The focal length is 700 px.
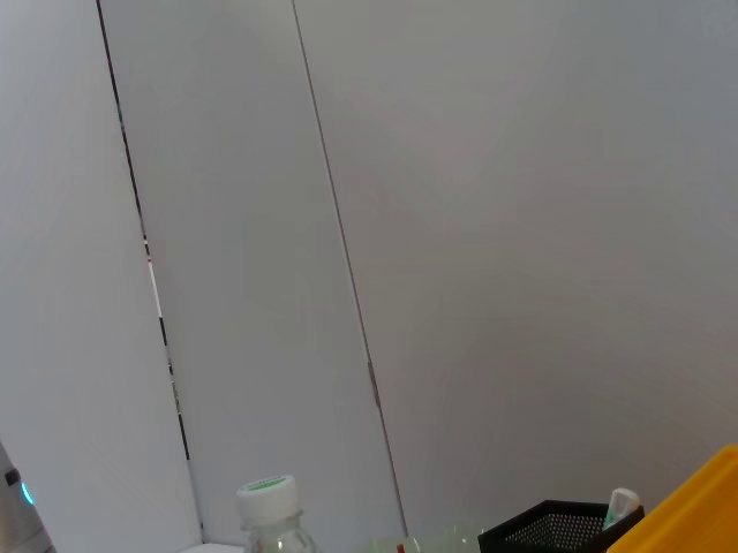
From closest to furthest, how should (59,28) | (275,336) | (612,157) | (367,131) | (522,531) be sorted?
1. (522,531)
2. (612,157)
3. (367,131)
4. (275,336)
5. (59,28)

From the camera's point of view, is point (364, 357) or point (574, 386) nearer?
point (574, 386)

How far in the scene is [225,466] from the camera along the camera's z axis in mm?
942

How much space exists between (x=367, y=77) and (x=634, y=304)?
33.4 centimetres

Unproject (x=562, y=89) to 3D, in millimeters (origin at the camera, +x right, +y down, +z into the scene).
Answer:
(143, -146, 541)

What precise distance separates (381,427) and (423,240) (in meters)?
0.208

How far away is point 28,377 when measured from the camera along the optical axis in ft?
2.885

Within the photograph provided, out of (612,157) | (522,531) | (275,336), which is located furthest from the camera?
(275,336)

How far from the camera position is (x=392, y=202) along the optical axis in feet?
2.220

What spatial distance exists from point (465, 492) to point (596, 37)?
0.410 meters

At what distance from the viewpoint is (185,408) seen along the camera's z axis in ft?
3.271

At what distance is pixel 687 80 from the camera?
0.479m

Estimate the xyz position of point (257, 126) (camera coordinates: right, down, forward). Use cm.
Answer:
(-13.7, -17.6, 80.8)

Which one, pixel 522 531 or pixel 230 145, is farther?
pixel 230 145

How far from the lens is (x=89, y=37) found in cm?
101.3

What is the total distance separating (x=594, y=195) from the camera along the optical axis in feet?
1.754

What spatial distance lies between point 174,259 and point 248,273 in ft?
0.555

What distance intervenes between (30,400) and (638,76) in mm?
780

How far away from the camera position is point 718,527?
39.7 centimetres

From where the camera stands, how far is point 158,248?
996 mm

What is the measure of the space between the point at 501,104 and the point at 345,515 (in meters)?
0.475

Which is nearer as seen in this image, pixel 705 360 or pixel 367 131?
pixel 705 360

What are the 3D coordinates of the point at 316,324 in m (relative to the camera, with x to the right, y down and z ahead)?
(-0.067, 0.051, 0.777)
